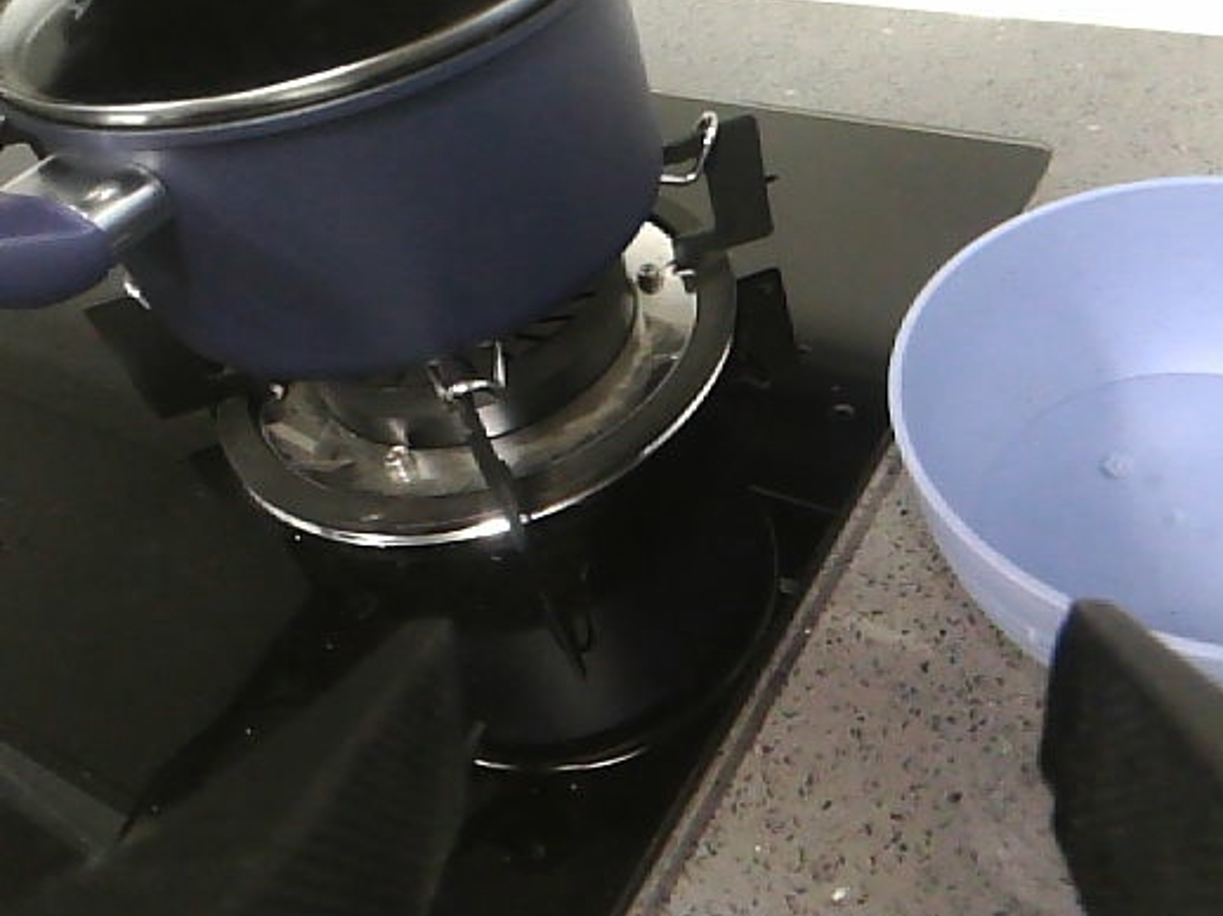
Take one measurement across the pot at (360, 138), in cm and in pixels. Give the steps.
Real size ≈ 14.6 cm
Edges: (45, 157), (644, 75)
Size in pixels = √((644 − 45)² + (157 − 75)²) = 605 px
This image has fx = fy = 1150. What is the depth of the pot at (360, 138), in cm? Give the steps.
Depth = focal length × real size ÷ size in pixels = 1150 × 14.6 ÷ 605 = 27.8 cm
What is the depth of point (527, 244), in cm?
29.7
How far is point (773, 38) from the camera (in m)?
0.551
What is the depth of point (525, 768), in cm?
28.7
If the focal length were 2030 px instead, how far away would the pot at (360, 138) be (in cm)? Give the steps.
Depth = focal length × real size ÷ size in pixels = 2030 × 14.6 ÷ 605 = 49.0 cm
